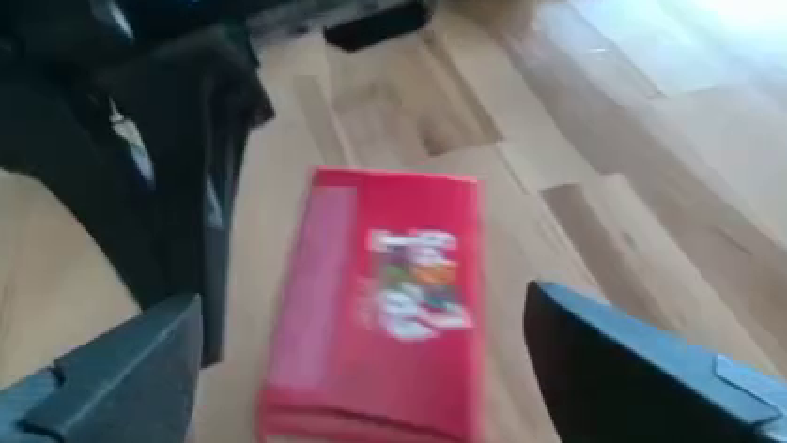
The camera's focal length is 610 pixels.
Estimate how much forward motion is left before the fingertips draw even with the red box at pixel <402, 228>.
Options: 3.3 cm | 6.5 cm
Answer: 3.3 cm
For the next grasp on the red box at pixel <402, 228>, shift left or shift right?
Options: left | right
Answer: right
